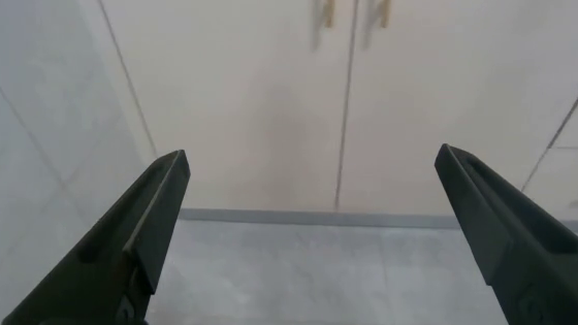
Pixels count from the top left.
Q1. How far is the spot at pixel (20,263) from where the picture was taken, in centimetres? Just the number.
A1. 43.1

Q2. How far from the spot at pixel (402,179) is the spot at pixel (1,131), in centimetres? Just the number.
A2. 69.2

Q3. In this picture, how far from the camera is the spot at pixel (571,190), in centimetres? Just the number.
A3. 73.6

